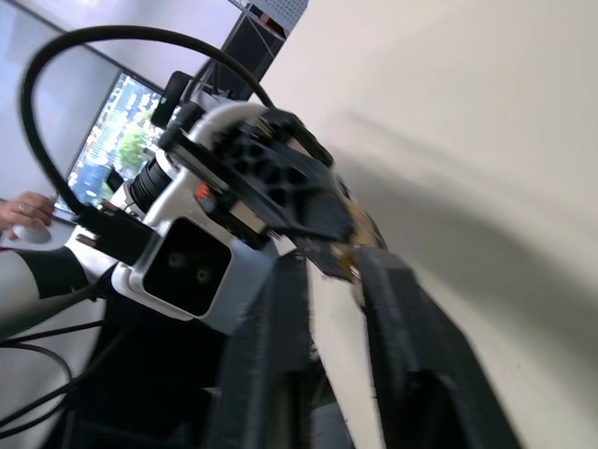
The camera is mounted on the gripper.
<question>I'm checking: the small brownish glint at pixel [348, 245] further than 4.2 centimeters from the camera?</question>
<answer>Yes.</answer>
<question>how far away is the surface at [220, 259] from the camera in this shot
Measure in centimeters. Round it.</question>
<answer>About 18 centimeters from the camera.</answer>
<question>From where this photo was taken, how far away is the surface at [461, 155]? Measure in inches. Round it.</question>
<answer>Approximately 9 inches.</answer>
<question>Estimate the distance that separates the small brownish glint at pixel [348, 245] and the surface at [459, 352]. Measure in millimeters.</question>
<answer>About 41 millimeters.</answer>
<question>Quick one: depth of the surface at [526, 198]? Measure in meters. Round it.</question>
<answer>The camera is 0.18 meters from the surface at [526, 198].</answer>
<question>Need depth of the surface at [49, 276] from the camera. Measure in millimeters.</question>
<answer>Somewhere near 301 millimeters.</answer>
